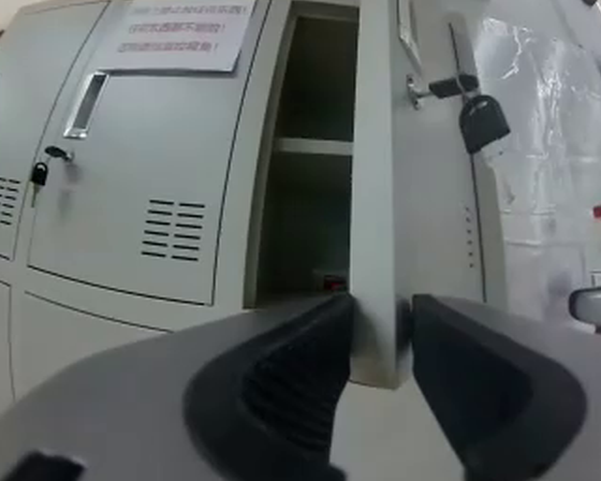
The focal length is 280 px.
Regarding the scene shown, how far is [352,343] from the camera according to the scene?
0.121m

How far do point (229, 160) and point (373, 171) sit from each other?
235 millimetres

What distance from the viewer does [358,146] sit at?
0.120 metres

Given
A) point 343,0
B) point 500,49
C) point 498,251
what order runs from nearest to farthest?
point 498,251 < point 343,0 < point 500,49

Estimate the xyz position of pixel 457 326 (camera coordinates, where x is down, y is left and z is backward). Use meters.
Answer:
(0.031, -0.049, -0.085)

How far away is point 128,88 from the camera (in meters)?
0.330

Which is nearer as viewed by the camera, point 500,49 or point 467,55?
point 467,55

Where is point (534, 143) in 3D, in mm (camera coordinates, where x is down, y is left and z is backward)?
(-154, -406, -365)

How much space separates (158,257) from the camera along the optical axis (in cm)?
31.0

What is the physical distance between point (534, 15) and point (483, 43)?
3.587ft

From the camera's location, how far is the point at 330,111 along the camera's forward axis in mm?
640

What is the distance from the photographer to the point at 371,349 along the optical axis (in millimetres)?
119

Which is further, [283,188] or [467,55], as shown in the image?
[283,188]

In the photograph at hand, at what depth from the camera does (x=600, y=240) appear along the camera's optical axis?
28.6cm

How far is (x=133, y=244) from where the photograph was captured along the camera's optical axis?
1.025 ft

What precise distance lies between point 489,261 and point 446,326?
0.827 ft

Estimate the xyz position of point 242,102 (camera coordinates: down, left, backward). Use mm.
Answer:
(-163, 77, -323)

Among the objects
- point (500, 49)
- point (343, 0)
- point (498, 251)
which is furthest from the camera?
point (500, 49)

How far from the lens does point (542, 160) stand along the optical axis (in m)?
0.362

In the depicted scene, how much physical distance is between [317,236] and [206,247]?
0.378 m

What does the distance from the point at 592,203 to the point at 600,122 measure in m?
0.218

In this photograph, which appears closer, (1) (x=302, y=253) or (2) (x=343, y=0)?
(2) (x=343, y=0)

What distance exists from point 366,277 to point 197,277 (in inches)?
9.07
